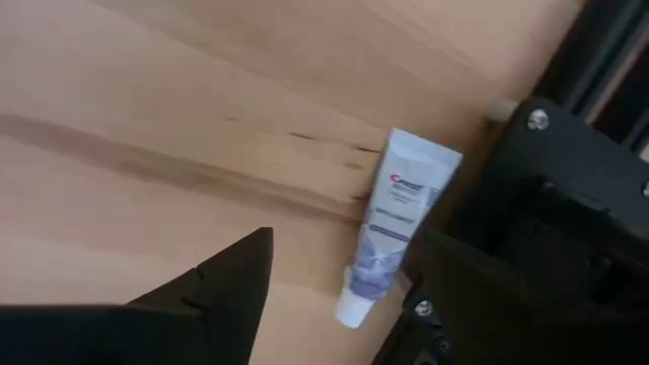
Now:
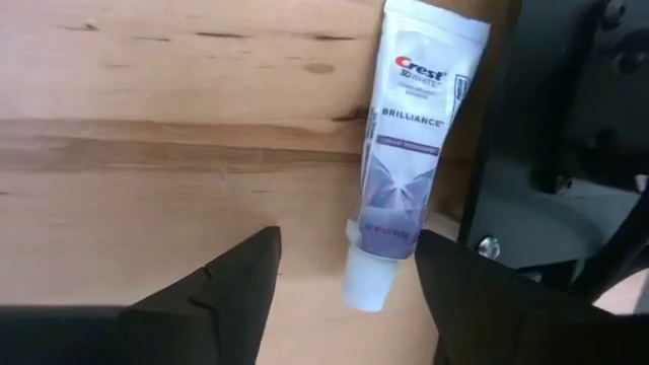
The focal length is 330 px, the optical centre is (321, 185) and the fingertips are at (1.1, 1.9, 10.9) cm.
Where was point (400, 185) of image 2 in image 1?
[379, 256]
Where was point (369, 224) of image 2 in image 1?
[357, 277]
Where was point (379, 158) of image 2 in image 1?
[370, 238]
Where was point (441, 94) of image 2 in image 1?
[417, 201]
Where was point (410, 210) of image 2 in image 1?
[384, 272]
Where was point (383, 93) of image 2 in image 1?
[379, 197]
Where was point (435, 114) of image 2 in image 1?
[410, 214]
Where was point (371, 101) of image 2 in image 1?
[371, 199]
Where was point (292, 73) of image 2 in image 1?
[336, 165]
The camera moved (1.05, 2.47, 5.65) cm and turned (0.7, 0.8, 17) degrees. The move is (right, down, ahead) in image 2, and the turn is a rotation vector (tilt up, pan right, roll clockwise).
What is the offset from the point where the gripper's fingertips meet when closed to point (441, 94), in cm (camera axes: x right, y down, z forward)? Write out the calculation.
In image 1: (417, 201)
Lens distortion: small
With the camera's turn undone = (417, 201) rotated by (-0.7, -0.8, -17) degrees = (413, 177)
Shift in y = 177 - 94 = 83 px
Pixels from centre = 177 - 185 = -8 px
Depth = (focal length × move down - pixels from centre × move ahead) / shift = (330 × 2.47 - (-8) × 5.65) / 83 = (815.1 - (-45.2)) / 83 = 860.3 / 83 = 10.4 cm
Right of the camera = (x - centre x) × depth / focal length = (441 - 321) × 10.4 / 330 = 3.8 cm
Down from the camera = (y - centre y) × depth / focal length = (94 - 185) × 10.4 / 330 = -2.9 cm
From the fingertips = (right, down, depth) - fingertips = (3.8, -2.9, 10.4) - (1.1, 1.9, 10.9) = (2.7, -4.8, -0.5) cm
Between the fingers? no
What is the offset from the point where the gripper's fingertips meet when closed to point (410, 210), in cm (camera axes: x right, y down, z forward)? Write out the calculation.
In image 1: (384, 272)
Lens distortion: small
With the camera's turn undone = (384, 272) rotated by (-0.7, -0.8, -17) degrees = (403, 254)
Shift in y = 254 - 210 = 44 px
Pixels from centre = 254 - 185 = 69 px
Depth = (focal length × move down - pixels from centre × move ahead) / shift = (330 × 2.47 - 69 × 5.65) / 44 = (815.1 - 389.85) / 44 = 425.25 / 44 = 9.7 cm
Right of the camera = (x - centre x) × depth / focal length = (410 - 321) × 9.7 / 330 = 2.6 cm
Down from the camera = (y - centre y) × depth / focal length = (210 - 185) × 9.7 / 330 = 0.7 cm
From the fingertips = (right, down, depth) - fingertips = (2.6, 0.7, 9.7) - (1.1, 1.9, 10.9) = (1.5, -1.2, -1.2) cm
Between the fingers? maybe
